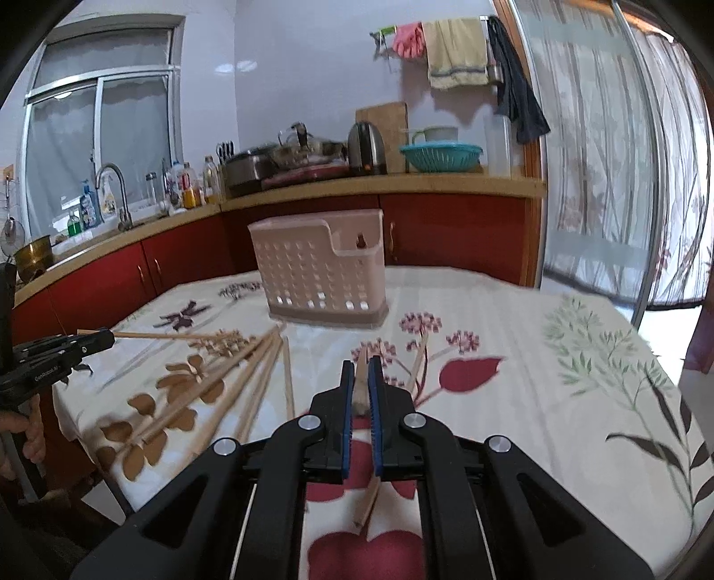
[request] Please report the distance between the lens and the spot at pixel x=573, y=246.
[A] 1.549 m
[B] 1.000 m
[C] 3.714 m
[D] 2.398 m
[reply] B
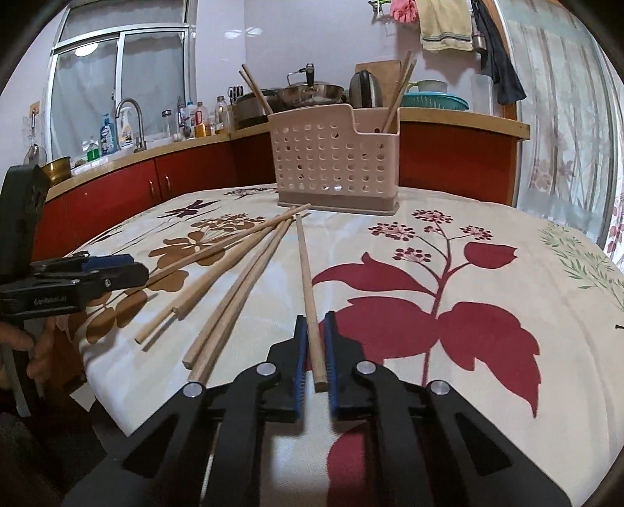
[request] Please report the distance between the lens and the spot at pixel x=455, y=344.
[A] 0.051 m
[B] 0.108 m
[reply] B
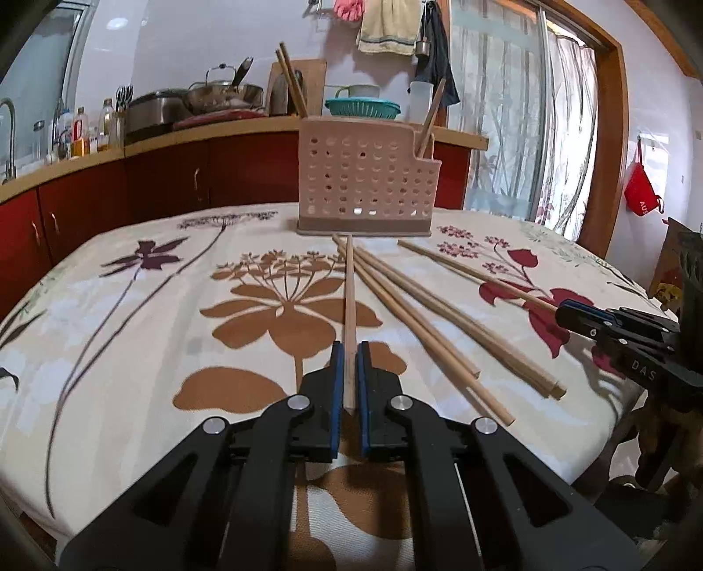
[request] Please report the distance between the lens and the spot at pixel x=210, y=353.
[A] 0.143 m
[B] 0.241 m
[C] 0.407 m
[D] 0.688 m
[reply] A
